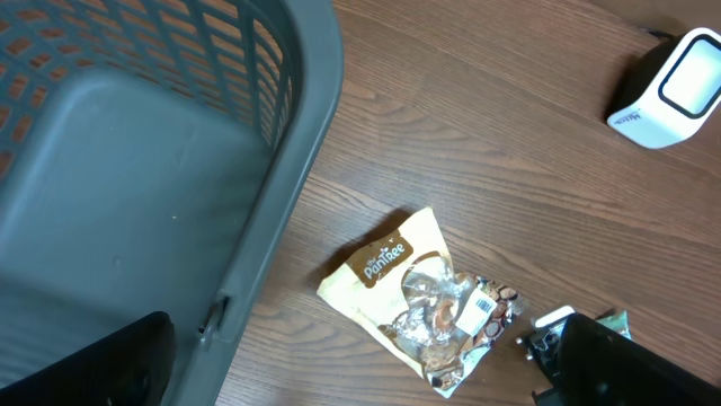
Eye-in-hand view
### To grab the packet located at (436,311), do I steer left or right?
right

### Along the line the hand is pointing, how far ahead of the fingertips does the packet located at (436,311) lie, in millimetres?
251

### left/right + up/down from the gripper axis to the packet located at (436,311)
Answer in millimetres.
right 85, then down 222

